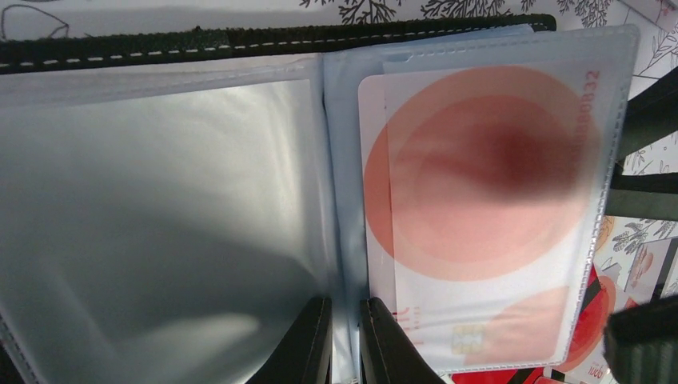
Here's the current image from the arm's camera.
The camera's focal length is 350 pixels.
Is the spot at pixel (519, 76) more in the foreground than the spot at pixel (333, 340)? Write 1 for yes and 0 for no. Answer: 1
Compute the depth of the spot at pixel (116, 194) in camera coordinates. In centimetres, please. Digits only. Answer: 6.6
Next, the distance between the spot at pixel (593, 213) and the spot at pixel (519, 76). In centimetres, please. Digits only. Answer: 4.1
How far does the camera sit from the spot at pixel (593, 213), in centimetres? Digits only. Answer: 8.3
